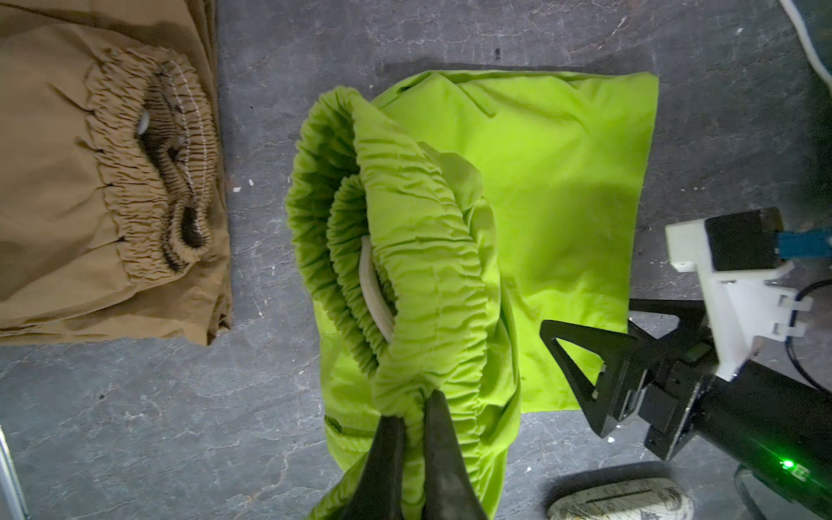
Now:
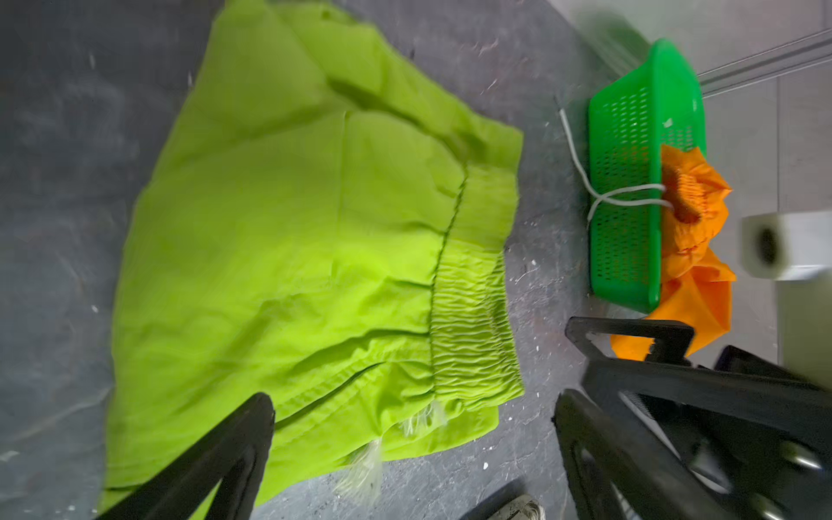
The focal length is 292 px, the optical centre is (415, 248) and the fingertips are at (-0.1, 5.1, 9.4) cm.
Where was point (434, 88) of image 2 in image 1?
[518, 82]
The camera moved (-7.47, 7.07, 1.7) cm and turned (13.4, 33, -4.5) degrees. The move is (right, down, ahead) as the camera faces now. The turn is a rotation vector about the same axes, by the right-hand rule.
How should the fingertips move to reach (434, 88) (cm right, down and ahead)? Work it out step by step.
In image 1: (518, 82)
Lens distortion: small
Without the rotation = (518, 82) rotated by (-13.4, -33, 4.5) degrees = (351, 169)
Disparity in x = 351 - 434 = -83 px
Pixels from centre = 351 - 415 = -64 px
Depth = (focal length × move right - pixels from centre × move ahead) / disparity = (292 × (-7.47) - (-64) × 1.7) / (-83) = (-2181.24 - (-108.8)) / (-83) = -2072.44 / (-83) = 25.0 cm
Right of the camera ≈ 1.6 cm
Down from the camera ≈ -12.9 cm
Offset = (right, down, depth) - fingertips = (1.6, -12.9, 25.0) - (-0.1, 5.1, 9.4) = (1.7, -18.0, 15.6) cm
Between the fingers? no
